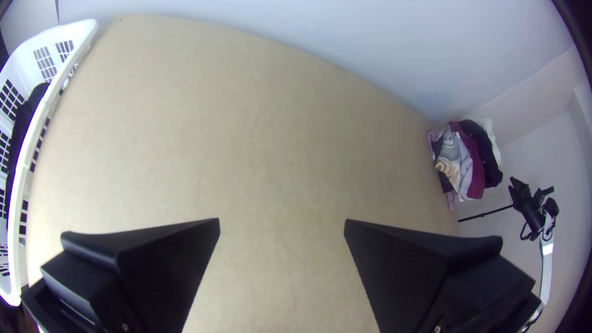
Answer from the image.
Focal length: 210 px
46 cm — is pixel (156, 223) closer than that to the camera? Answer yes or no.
yes
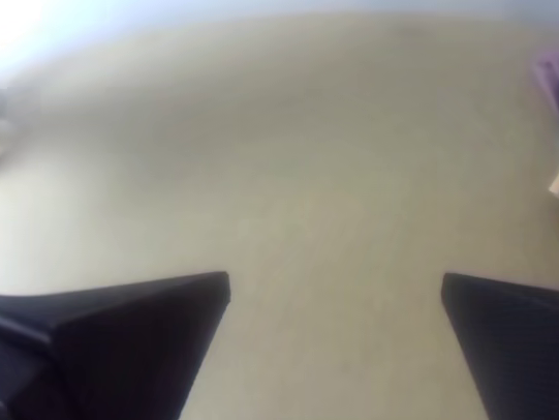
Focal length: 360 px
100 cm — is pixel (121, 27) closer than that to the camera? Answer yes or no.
yes
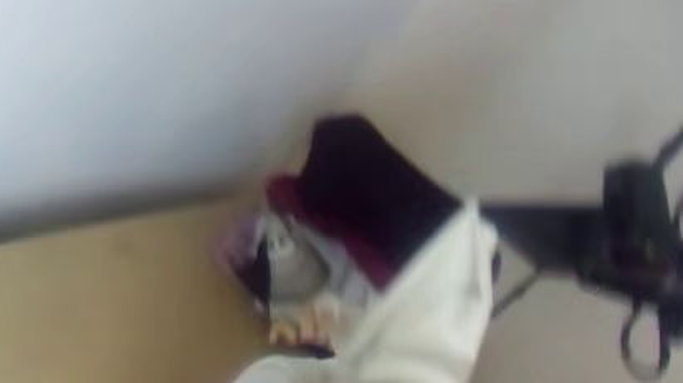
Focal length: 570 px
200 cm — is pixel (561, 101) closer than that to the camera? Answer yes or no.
yes
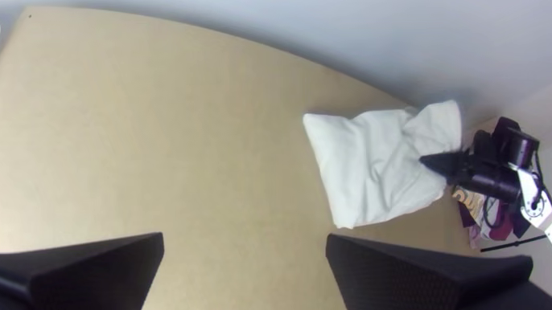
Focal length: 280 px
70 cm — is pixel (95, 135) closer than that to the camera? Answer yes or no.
yes
